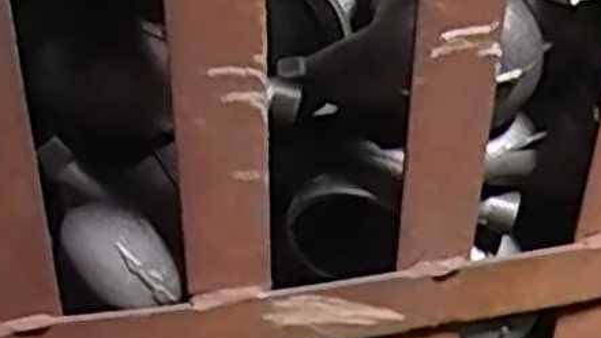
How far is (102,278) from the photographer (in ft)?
1.479

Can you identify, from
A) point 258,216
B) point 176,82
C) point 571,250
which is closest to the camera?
point 176,82

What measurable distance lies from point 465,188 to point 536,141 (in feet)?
0.191

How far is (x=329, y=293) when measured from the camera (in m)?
0.477

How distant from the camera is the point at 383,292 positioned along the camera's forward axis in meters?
0.486

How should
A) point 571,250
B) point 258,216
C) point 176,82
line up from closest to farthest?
point 176,82
point 258,216
point 571,250

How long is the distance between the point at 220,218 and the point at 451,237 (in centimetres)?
12.0

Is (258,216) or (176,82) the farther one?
(258,216)

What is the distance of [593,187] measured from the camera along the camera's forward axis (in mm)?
485

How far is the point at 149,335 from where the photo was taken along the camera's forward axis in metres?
0.460

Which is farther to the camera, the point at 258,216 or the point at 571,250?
the point at 571,250

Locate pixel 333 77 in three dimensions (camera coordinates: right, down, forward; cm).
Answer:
(1.7, -4.8, 49.8)

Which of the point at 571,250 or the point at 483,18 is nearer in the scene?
the point at 483,18

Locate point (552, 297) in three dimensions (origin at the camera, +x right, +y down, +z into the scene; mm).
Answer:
(134, 68, 516)

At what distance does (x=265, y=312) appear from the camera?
0.471 m

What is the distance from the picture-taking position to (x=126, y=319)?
0.454m

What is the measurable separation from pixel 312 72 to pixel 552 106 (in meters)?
0.123

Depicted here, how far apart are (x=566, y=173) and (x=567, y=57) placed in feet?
0.221

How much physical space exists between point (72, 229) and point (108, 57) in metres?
0.092

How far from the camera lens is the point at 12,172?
0.392 metres

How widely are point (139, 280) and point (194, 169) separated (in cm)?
7.0

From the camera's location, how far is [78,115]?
17.69 inches

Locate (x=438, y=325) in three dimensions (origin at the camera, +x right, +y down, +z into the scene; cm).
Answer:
(7.2, 8.2, 50.8)
